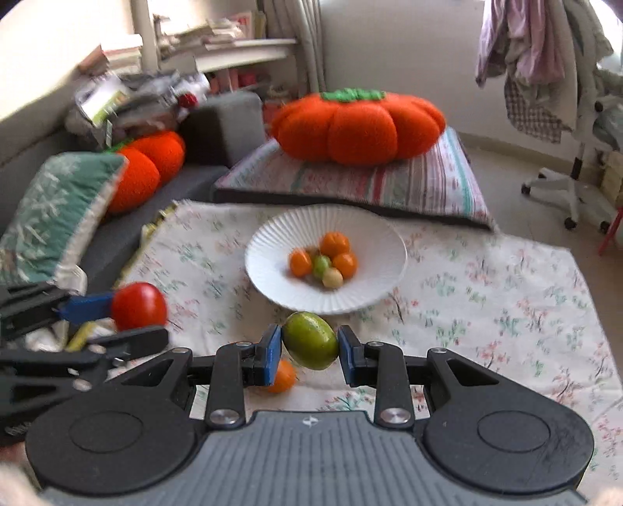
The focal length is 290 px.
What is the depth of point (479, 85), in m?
0.916
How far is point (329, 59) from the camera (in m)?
1.657
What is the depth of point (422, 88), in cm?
156.7
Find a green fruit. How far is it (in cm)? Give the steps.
Location: (308, 336)
Edge pixels: (287, 318), (332, 362)
Size in pixels = √((332 - 287)² + (362 - 318)²) = 63 px
Physical size ≈ 3.0 cm
Depth = focal length · physical size / size in pixels = 290 · 3.0 / 63 = 13.8 cm
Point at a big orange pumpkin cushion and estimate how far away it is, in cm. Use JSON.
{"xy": [347, 127], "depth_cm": 44.8}
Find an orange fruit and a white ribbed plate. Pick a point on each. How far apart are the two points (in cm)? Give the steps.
Orange fruit: pixel (345, 262), depth ≈ 37.6 cm
White ribbed plate: pixel (377, 245), depth ≈ 39.9 cm
Gap across the image ≈ 5.5 cm
Depth gap = 39.9 - 37.6 = 2.3 cm
Straight-line distance = √(gap across the image² + depth gap²) = √(5.5² + 2.3²) = 6.0 cm
